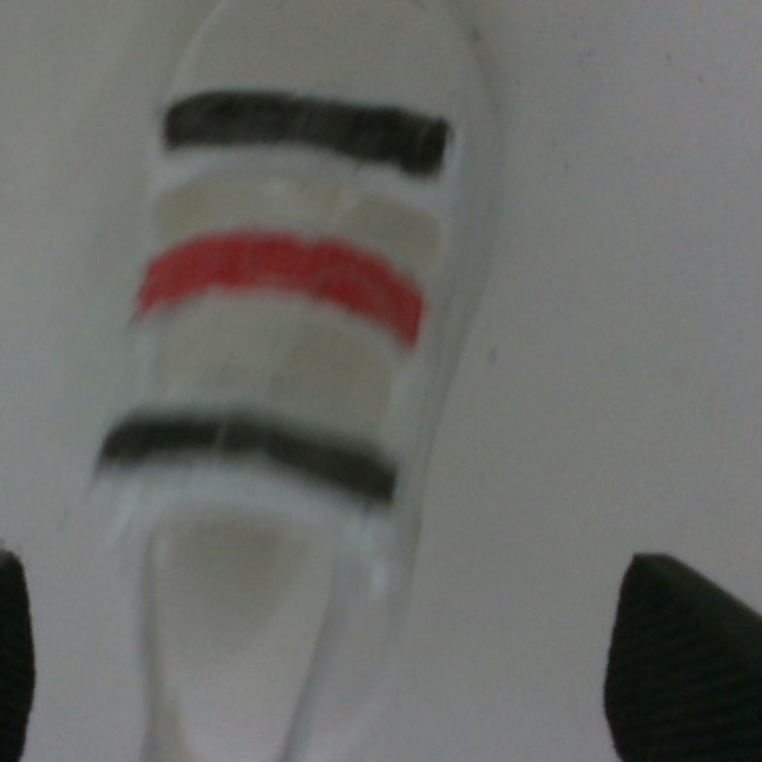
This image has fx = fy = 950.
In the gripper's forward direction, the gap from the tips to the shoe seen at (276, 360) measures 2 cm.
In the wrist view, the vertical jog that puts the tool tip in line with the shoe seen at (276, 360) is 3 cm up.
